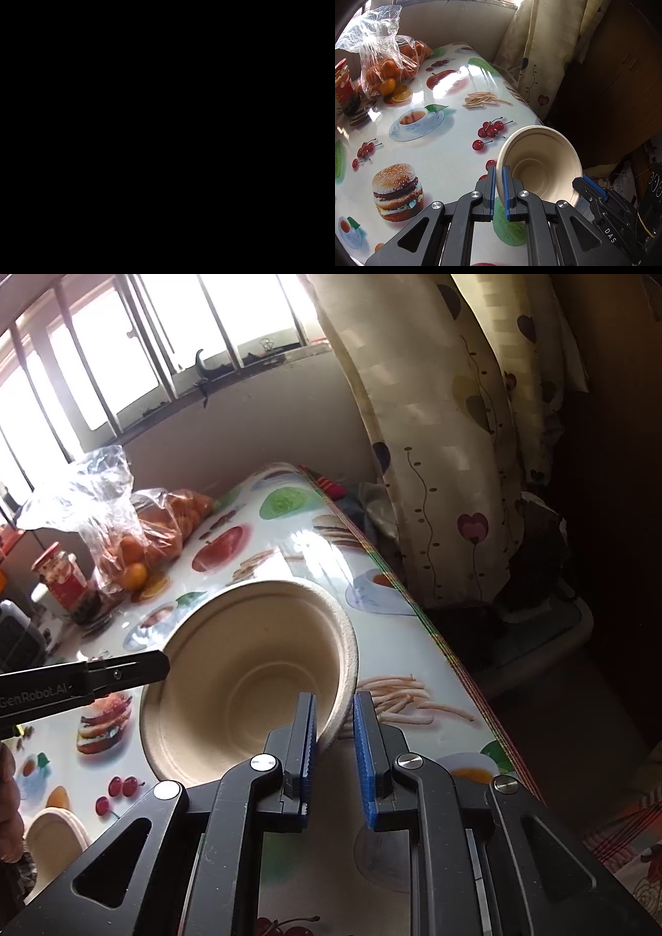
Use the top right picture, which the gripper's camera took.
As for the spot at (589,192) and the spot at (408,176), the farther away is the spot at (408,176).
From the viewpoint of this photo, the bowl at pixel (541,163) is 0.183 metres away.
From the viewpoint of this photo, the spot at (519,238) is 0.139 metres away.
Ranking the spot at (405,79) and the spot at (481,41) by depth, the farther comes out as the spot at (481,41).
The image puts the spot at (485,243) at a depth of 0.126 metres.
